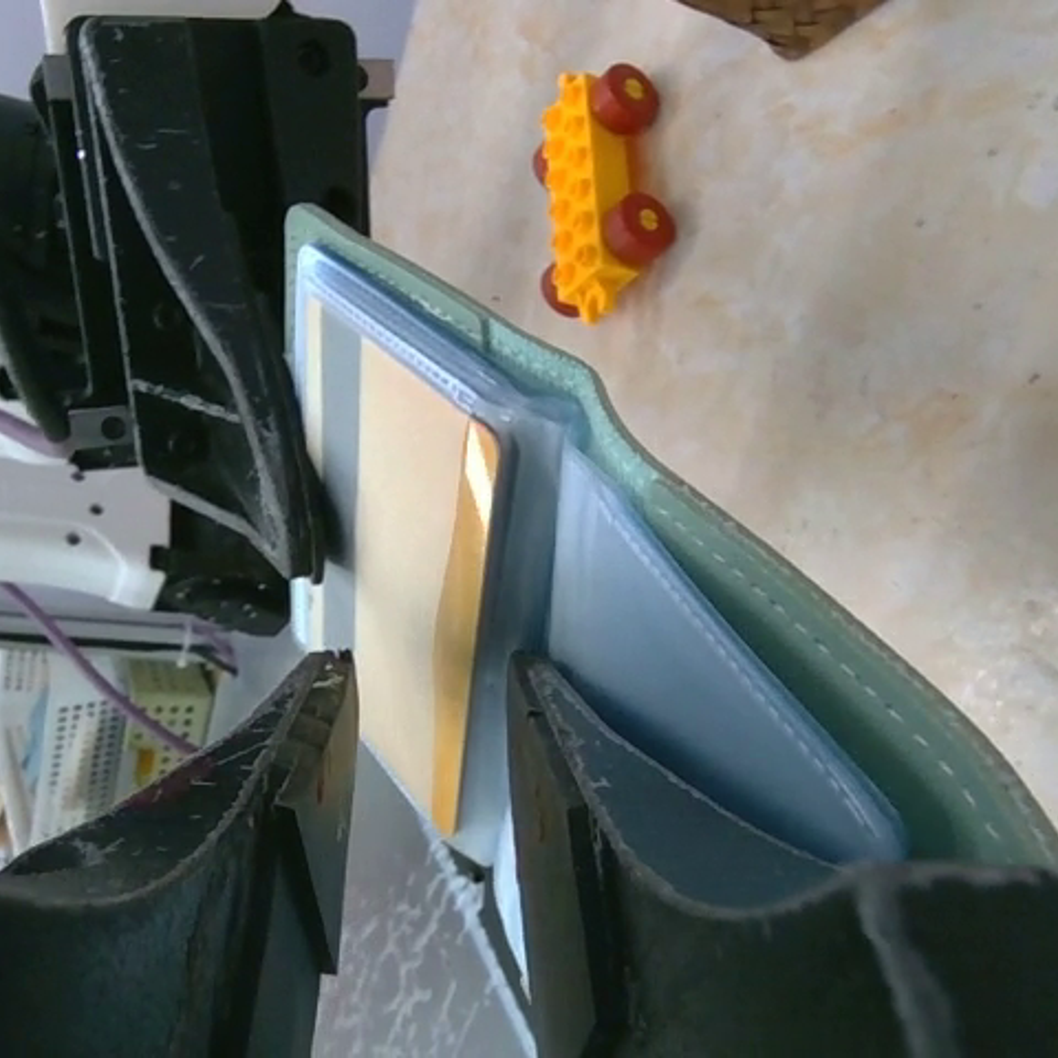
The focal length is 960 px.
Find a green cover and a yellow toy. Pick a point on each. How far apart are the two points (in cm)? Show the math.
Green cover: pixel (973, 814), depth ≈ 8.8 cm
Yellow toy: pixel (616, 230), depth ≈ 37.9 cm
Difference across the image ≈ 14.8 cm
Depth difference = 37.9 − 8.8 = 29.1 cm
Distance = √(difference across the image² + depth difference²) = √(14.8² + 29.1²) = 32.6 cm
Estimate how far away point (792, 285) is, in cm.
32.6
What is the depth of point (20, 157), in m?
0.265
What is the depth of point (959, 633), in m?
0.258
